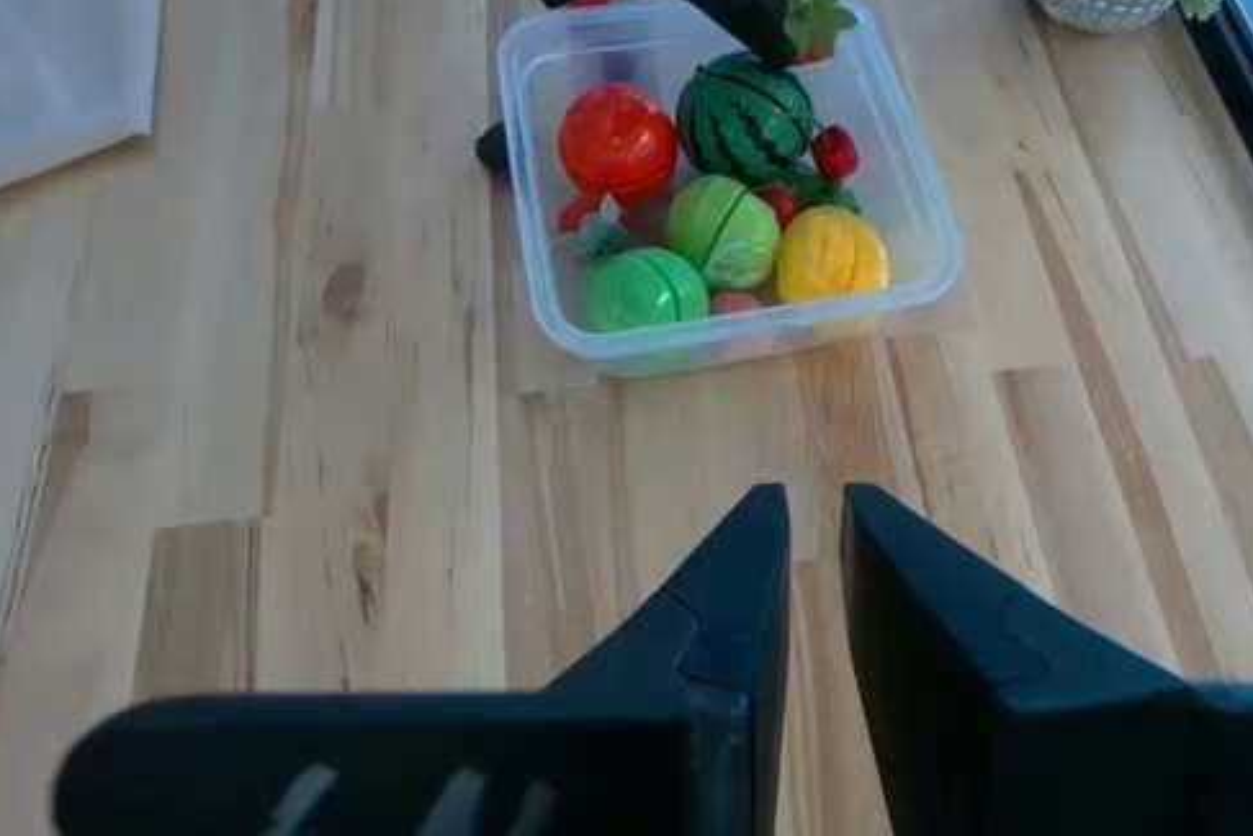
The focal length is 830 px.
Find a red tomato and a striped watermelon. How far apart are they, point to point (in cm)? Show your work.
Red tomato: pixel (618, 145), depth ~ 40.5 cm
Striped watermelon: pixel (744, 119), depth ~ 37.9 cm
Offset in the image plane ~ 6.1 cm
Depth offset = 40.5 - 37.9 = 2.6 cm
Total distance = sqrt(offset in the image plane**2 + depth offset**2) = sqrt(6.1**2 + 2.6**2) = 6.6 cm
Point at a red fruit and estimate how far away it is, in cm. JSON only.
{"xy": [837, 158], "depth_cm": 40.0}
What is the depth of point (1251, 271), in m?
0.45
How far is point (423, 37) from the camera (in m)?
0.47
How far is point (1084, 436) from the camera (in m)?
0.40
